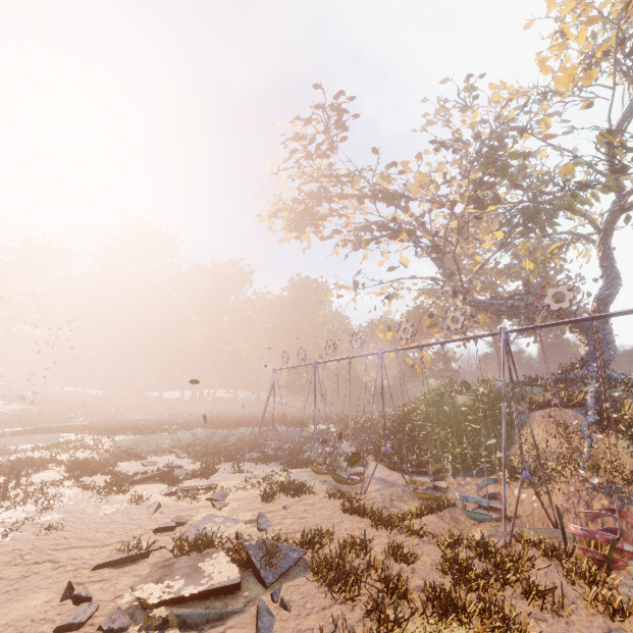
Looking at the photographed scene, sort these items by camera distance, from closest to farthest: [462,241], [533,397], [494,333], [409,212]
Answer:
[494,333] → [533,397] → [409,212] → [462,241]

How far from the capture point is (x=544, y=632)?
18.6ft

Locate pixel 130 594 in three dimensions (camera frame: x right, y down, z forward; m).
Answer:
(-3.86, 5.79, 6.79)

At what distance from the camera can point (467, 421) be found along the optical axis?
60.9ft

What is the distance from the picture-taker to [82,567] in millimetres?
7897

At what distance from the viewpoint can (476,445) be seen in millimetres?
17820

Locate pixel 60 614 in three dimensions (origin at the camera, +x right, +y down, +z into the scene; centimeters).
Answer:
(-485, 564, 619)

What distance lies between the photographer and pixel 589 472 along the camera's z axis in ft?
41.0

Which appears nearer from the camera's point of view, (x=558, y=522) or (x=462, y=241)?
(x=558, y=522)

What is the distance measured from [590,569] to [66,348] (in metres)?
81.4

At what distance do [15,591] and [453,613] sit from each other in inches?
351

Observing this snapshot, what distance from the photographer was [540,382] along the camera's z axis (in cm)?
2092

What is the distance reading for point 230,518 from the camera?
10.6 meters

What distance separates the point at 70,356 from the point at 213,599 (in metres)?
75.9

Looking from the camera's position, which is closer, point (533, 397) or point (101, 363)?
point (533, 397)

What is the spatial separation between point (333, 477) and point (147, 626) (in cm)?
1038

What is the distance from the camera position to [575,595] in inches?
262

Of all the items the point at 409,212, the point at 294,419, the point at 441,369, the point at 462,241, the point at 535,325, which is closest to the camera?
the point at 535,325

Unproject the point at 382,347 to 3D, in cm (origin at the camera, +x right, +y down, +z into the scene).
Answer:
(1229, 564, 6041)

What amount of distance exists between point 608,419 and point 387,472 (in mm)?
11102

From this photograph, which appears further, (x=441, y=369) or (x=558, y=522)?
(x=441, y=369)

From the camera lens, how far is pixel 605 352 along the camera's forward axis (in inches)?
804

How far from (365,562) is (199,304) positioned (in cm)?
7517
